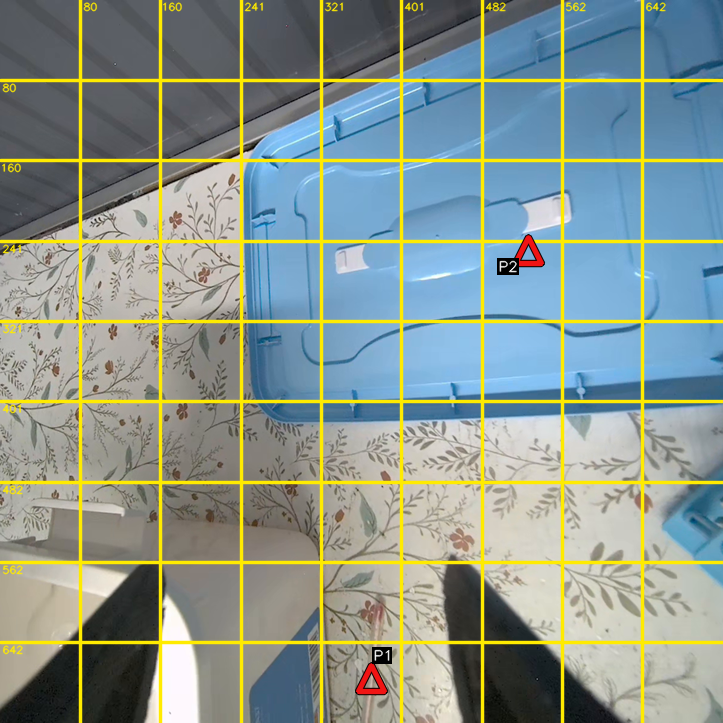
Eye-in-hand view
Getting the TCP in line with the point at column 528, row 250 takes 6 in to the right and 1 in up.
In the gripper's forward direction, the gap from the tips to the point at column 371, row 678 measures 4 in.
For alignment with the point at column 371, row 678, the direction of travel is right.
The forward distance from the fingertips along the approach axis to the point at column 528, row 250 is 8 in.
